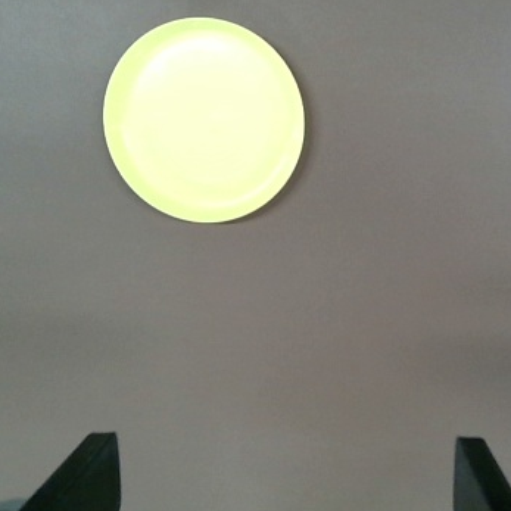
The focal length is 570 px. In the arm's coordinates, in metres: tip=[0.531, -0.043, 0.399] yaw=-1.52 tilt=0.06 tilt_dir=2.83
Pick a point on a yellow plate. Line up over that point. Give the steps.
Yellow plate: pixel (203, 108)
Going straight down, the gripper lands at: (324, 234)
Gap right in the picture ≈ -0.110 m
Gap up in the picture ≈ 0.122 m
Picture right, in the arm's axes = (cos(yaw), sin(yaw)) = (cos(-1.52), sin(-1.52)) = (0.051, -0.999)
Picture up, in the arm's axes = (-sin(yaw), cos(yaw)) = (0.999, 0.051)
Move = gap right · picture right + gap up · picture up = -0.110 · (0.051, -0.999) + 0.122 · (0.999, 0.051) = (0.116, 0.116) m
Goal = tip + move = (0.531, -0.043) + (0.116, 0.116) = (0.647, 0.073) m
Distance to move = √(0.116² + 0.116²) = 0.164 m
Lined up to begin with (within 0.02 m)? 0.164 ≥ 0.02, so no
